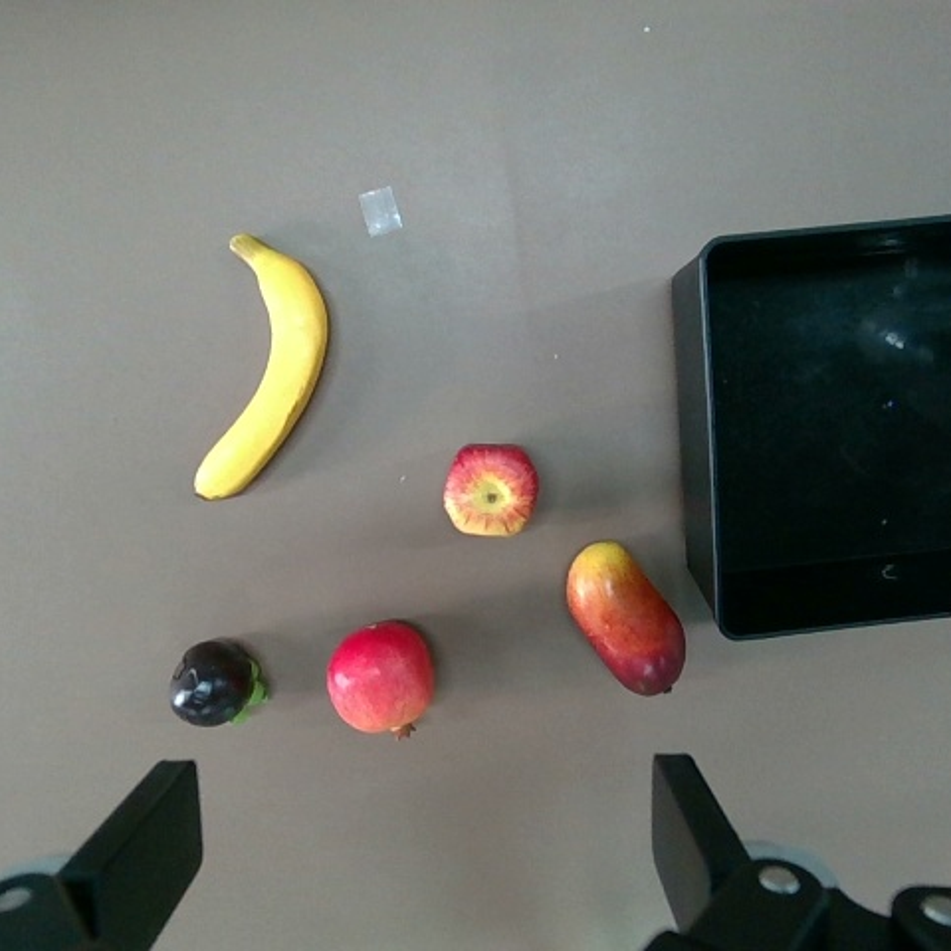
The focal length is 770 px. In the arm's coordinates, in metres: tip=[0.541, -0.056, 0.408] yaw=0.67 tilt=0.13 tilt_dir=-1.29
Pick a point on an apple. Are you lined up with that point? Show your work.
Apple: at (492, 490)
Where the gripper would land: (490, 466)
Offset right in the picture ≈ 0.000 m
Offset up in the picture ≈ -0.016 m
Picture right, in the arm's axes = (cos(yaw), sin(yaw)) = (cos(0.67), sin(0.67)) = (0.784, 0.621)
Picture up, in the arm's axes = (-sin(yaw), cos(yaw)) = (-0.621, 0.784)
Move = offset right × picture right + offset up × picture up = 0.000 × (0.784, 0.621) + (-0.016) × (-0.621, 0.784) = (0.010, -0.013) m
New position = tip + move = (0.541, -0.056) + (0.010, -0.013) = (0.551, -0.069) m
Length of the move = √(0.010² + (-0.013)²) = 0.016 m
Lined up (within 0.02 m)? 0.016 < 0.02, so yes
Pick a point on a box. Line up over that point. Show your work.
Box: at (702, 456)
Where the gripper would land: (490, 466)
Offset right in the picture ≈ 0.134 m
Offset up in the picture ≈ 0.008 m
Picture right, in the arm's axes = (cos(yaw), sin(yaw)) = (cos(0.67), sin(0.67)) = (0.784, 0.621)
Picture up, in the arm's axes = (-sin(yaw), cos(yaw)) = (-0.621, 0.784)
Move = offset right × picture right + offset up × picture up = 0.134 × (0.784, 0.621) + 0.008 × (-0.621, 0.784) = (0.100, 0.089) m
New position = tip + move = (0.541, -0.056) + (0.100, 0.089) = (0.641, 0.033) m
Length of the move = √(0.100² + 0.089²) = 0.134 m
Lined up already (within 0.02 m)? 0.134 ≥ 0.02, so no
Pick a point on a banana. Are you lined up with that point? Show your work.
Banana: at (270, 373)
Where the gripper would land: (490, 466)
Offset right in the picture ≈ -0.151 m
Offset up in the picture ≈ 0.064 m
Picture right, in the arm's axes = (cos(yaw), sin(yaw)) = (cos(0.67), sin(0.67)) = (0.784, 0.621)
Picture up, in the arm's axes = (-sin(yaw), cos(yaw)) = (-0.621, 0.784)
Move = offset right × picture right + offset up × picture up = -0.151 × (0.784, 0.621) + 0.064 × (-0.621, 0.784) = (-0.158, -0.044) m
New position = tip + move = (0.541, -0.056) + (-0.158, -0.044) = (0.383, -0.100) m
Length of the move = √((-0.158)² + (-0.044)²) = 0.164 m
Lined up (within 0.02 m)? 0.164 ≥ 0.02, so no
